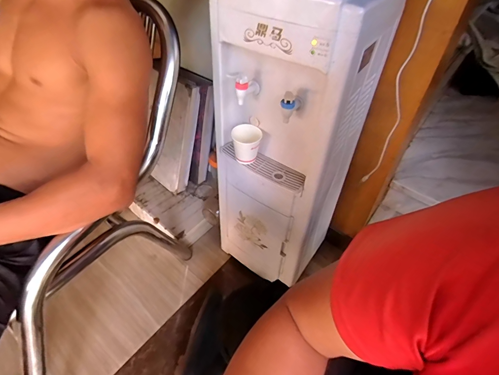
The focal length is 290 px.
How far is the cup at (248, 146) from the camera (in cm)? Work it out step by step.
Endpoints: (246, 123), (246, 164)
Real size ≈ 9.3 cm
Size in the image = 164 - 123 = 41 px
Depth = focal length * real size / size in the image = 290 * 9.3 / 41 = 65.8 cm
